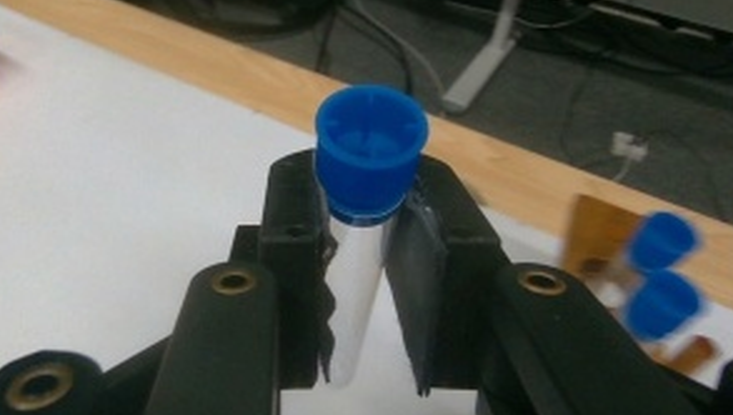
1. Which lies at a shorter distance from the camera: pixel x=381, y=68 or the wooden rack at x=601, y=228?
the wooden rack at x=601, y=228
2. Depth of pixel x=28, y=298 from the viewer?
10.7 inches
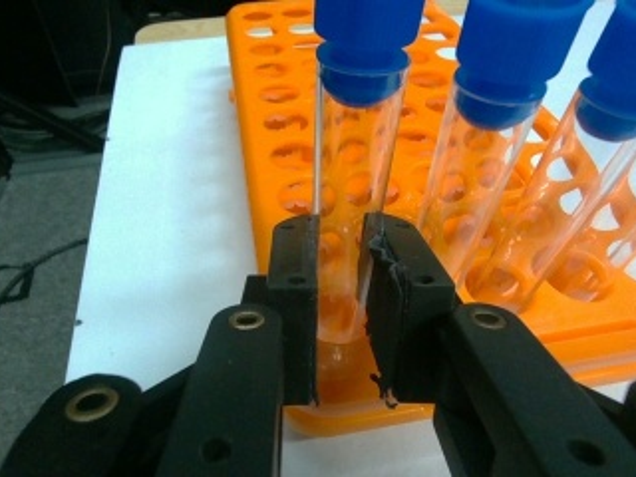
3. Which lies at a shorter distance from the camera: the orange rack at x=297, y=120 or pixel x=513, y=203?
pixel x=513, y=203
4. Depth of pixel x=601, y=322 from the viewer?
4.4 inches
